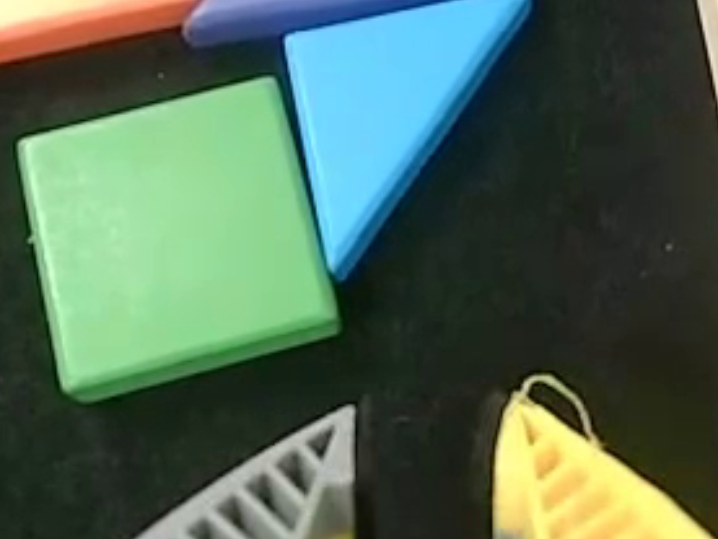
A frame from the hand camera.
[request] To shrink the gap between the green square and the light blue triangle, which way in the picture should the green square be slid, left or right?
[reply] right
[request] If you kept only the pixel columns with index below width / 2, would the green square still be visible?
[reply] yes
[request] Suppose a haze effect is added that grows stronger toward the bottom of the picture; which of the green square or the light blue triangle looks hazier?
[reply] the green square
